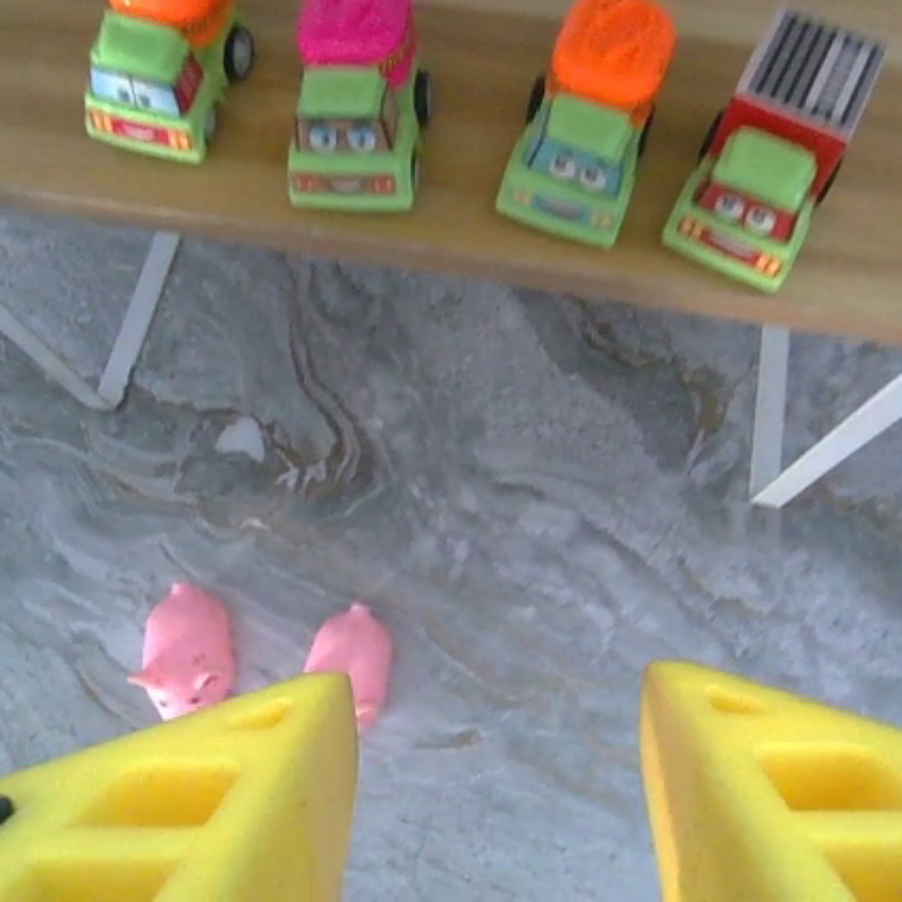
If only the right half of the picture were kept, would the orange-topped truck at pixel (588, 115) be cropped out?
no
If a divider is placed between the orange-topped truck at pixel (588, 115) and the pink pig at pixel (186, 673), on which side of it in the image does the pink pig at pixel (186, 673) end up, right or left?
left
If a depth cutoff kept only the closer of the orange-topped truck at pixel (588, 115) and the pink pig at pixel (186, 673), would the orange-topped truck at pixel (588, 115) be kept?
yes
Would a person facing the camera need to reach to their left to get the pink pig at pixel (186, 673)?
no
